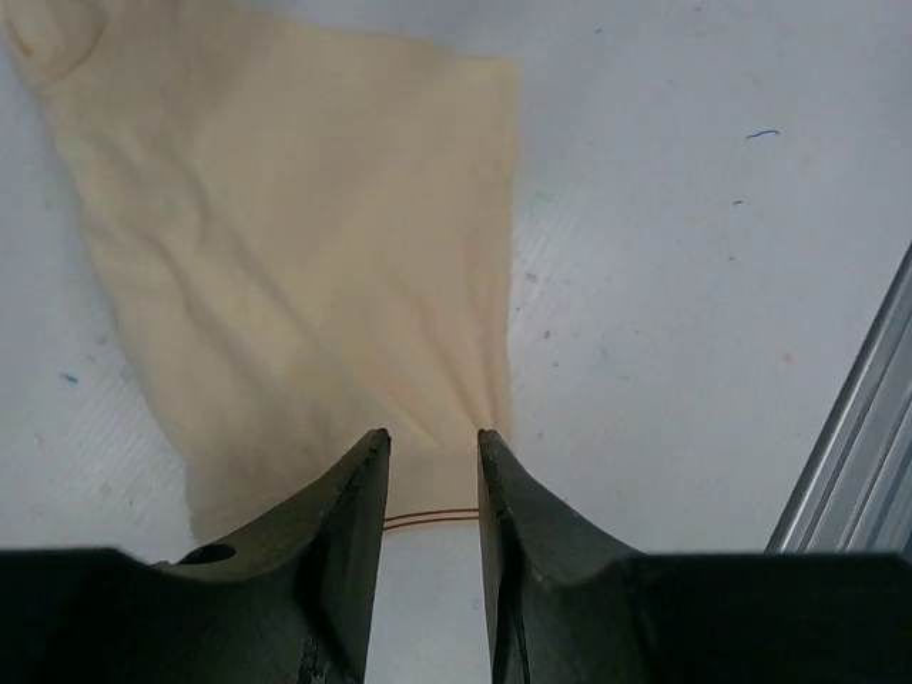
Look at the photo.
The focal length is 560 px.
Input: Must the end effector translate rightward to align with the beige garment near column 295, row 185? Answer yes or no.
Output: no
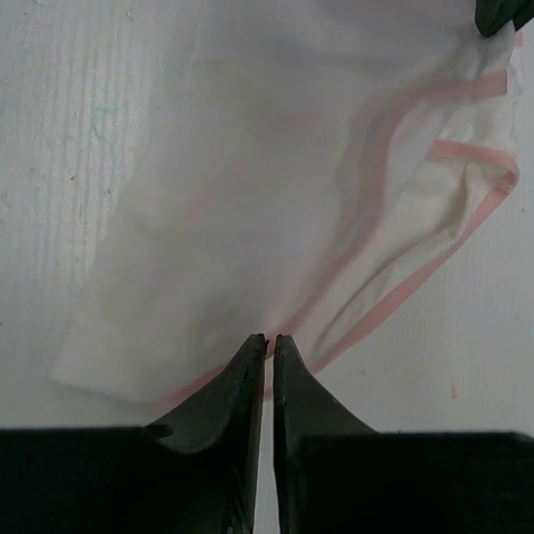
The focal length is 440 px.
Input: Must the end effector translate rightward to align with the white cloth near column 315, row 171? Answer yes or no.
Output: yes
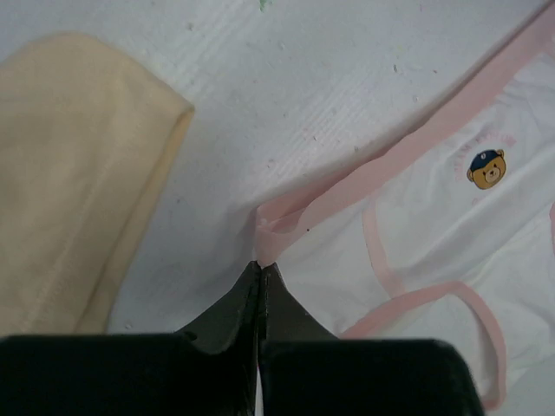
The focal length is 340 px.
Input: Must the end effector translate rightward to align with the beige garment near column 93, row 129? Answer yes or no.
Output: no
